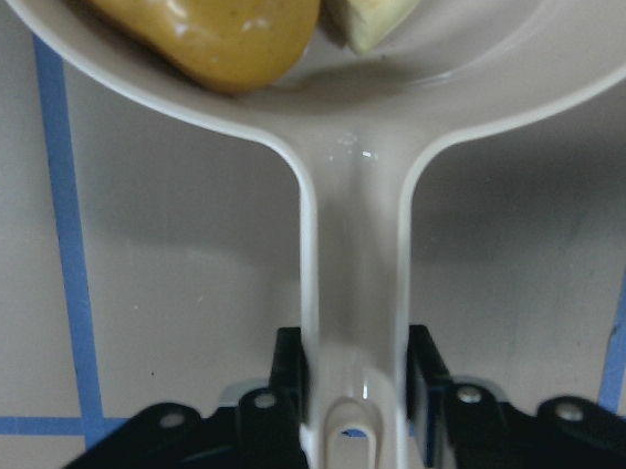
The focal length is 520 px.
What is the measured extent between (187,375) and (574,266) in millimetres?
174

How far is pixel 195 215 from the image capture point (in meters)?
0.21

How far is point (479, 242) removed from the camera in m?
0.21

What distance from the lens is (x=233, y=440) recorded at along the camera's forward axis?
0.09 metres

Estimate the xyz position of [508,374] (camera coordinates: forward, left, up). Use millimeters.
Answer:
(234, -88, -63)

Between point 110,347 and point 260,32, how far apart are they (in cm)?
15.2

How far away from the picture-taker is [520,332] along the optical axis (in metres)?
0.23

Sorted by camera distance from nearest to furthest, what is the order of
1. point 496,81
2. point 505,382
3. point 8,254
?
point 496,81 → point 8,254 → point 505,382

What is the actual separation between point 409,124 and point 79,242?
142 millimetres

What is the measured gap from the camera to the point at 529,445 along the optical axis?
0.10 metres

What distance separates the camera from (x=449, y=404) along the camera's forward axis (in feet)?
0.35

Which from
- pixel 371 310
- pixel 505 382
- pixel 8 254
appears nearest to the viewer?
pixel 371 310

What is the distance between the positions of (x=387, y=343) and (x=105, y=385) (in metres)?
0.14

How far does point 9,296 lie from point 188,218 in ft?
0.28

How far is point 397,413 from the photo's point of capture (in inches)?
6.00

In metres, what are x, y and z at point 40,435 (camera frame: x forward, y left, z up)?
(0.238, 0.125, -0.092)

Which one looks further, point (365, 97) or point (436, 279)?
point (436, 279)

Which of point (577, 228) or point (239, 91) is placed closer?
point (239, 91)

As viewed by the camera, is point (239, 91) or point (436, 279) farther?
point (436, 279)

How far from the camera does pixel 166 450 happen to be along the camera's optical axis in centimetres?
9.6

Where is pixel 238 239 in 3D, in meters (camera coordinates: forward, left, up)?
(0.213, 0.031, -0.002)

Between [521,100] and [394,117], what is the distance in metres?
0.04

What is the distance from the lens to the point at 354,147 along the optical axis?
0.508 feet
